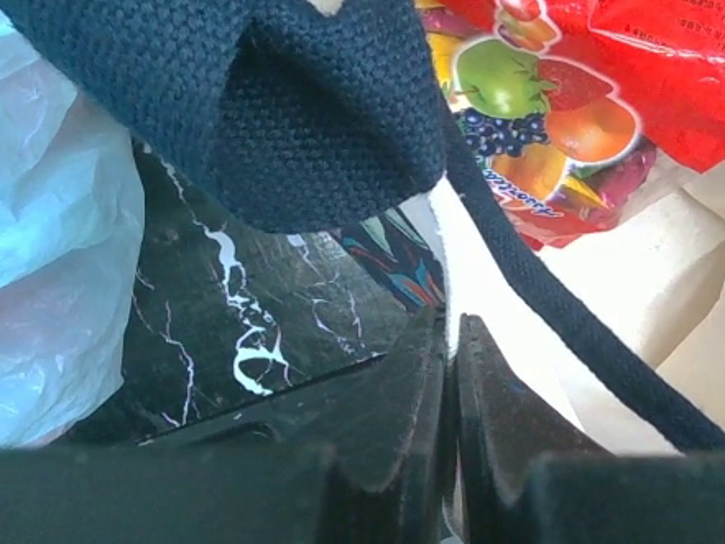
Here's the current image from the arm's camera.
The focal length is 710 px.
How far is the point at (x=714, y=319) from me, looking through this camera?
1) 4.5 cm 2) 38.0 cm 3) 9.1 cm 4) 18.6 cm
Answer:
2
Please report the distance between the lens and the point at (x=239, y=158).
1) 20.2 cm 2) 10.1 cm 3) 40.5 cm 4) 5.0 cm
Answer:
2
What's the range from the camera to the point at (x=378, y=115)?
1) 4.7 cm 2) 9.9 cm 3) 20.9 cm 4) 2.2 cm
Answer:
2
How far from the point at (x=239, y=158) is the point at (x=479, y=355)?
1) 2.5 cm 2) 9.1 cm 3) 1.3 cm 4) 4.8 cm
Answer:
4
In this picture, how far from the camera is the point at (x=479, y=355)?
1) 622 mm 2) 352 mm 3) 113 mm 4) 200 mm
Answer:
3
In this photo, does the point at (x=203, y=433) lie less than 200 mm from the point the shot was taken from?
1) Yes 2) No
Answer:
2
